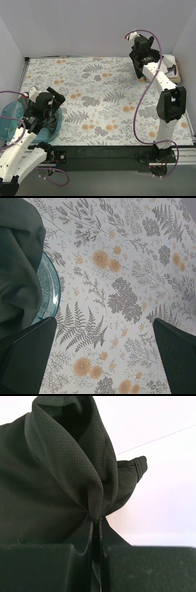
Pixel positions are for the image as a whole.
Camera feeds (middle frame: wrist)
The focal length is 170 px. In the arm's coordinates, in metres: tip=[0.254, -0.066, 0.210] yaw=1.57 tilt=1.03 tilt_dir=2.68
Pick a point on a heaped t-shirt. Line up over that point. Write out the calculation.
Heaped t-shirt: at (1, 275)
Where the gripper would land: (58, 314)
Offset right in the picture ≈ -0.068 m
Offset up in the picture ≈ 0.053 m
Picture right, in the arm's axes = (cos(yaw), sin(yaw)) = (cos(1.57), sin(1.57)) = (0.001, 1.000)
Picture up, in the arm's axes = (-sin(yaw), cos(yaw)) = (-1.000, 0.001)
Move = offset right × picture right + offset up × picture up = -0.068 × (0.001, 1.000) + 0.053 × (-1.000, 0.001) = (-0.053, -0.068) m
New position = tip + move = (0.254, -0.066) + (-0.053, -0.068) = (0.201, -0.134) m
Distance to move = √((-0.053)² + (-0.068)²) = 0.086 m
Lined up already (within 0.02 m)? 0.086 ≥ 0.02, so no
